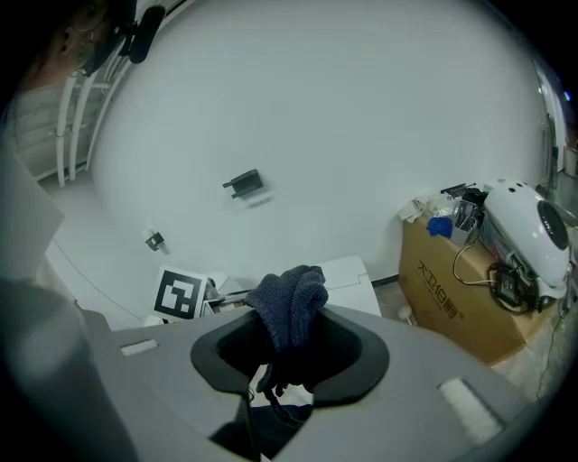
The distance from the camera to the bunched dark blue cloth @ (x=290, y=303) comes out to 3.5 inches.
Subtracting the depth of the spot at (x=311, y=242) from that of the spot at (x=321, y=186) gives -6.9 inches.
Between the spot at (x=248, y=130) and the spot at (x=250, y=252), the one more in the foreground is the spot at (x=248, y=130).
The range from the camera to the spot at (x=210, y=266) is 43.1 inches.
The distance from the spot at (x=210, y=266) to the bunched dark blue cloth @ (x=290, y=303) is 48.9 inches.
